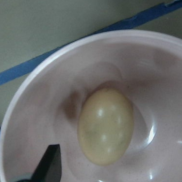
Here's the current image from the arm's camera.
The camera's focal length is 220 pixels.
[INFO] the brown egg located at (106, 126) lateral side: left
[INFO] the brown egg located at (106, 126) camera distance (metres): 0.16
